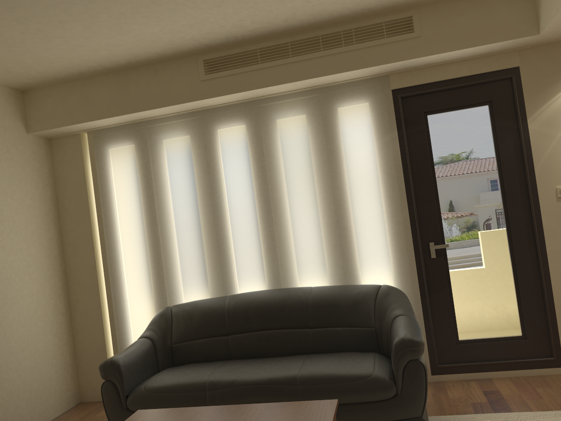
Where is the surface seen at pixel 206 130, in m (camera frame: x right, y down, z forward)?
(-0.67, -0.73, 4.44)

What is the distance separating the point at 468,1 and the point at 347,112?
4.04 ft

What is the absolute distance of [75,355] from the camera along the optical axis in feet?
15.6

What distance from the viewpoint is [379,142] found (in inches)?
162

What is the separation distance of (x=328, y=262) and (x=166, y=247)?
4.97ft

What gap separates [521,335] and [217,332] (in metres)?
2.47

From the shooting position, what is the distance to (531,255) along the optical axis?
3.90 meters

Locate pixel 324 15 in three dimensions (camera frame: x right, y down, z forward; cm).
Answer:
(34, -149, 371)

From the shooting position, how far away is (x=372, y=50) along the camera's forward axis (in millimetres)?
3853

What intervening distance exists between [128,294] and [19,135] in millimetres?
1759

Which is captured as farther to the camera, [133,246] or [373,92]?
[133,246]

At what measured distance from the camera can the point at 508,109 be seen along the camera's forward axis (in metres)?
3.94

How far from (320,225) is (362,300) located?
77 cm

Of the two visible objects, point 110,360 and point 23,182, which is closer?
point 110,360

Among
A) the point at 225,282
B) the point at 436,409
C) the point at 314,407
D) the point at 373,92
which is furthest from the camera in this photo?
the point at 225,282

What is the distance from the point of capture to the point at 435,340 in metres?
4.06

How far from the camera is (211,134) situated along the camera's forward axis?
443 cm

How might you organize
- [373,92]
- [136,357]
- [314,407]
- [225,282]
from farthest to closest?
[225,282]
[373,92]
[136,357]
[314,407]

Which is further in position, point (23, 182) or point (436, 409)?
point (23, 182)

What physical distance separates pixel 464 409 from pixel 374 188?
5.93 feet

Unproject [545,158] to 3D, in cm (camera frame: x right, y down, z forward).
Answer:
(211, -41, 386)

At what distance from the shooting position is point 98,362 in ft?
15.4

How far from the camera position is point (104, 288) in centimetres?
478
